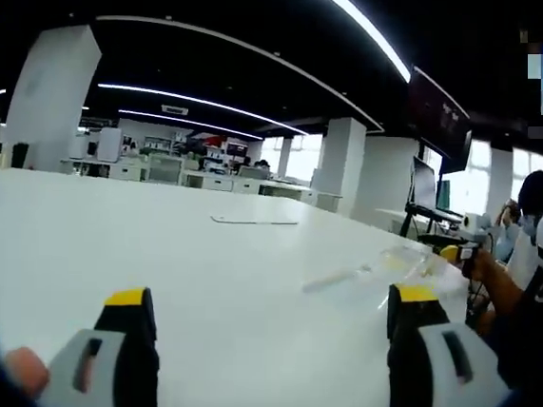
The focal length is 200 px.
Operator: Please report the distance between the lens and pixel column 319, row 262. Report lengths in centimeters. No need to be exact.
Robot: 38 centimeters.
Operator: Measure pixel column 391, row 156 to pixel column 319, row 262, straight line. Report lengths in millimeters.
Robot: 5175 millimeters.
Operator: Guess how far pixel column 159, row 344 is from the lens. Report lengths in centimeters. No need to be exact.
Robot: 12 centimeters.
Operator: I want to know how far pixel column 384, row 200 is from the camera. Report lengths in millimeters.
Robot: 4479 millimeters.
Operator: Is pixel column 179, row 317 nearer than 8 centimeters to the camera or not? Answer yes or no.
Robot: No.
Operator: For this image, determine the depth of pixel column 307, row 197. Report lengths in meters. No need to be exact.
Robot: 3.35 meters.
